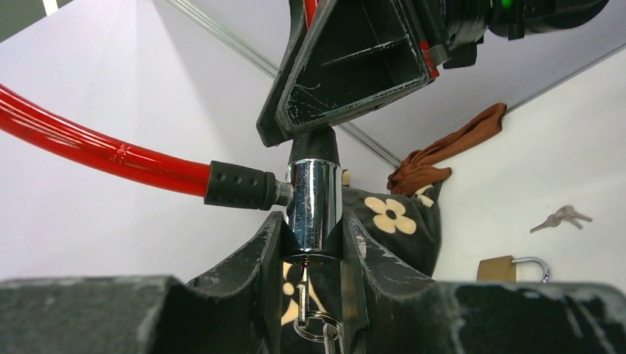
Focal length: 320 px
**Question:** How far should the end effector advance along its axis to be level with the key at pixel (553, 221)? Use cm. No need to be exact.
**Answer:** about 15 cm

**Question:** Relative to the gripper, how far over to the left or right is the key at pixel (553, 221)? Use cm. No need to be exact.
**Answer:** right: 33 cm

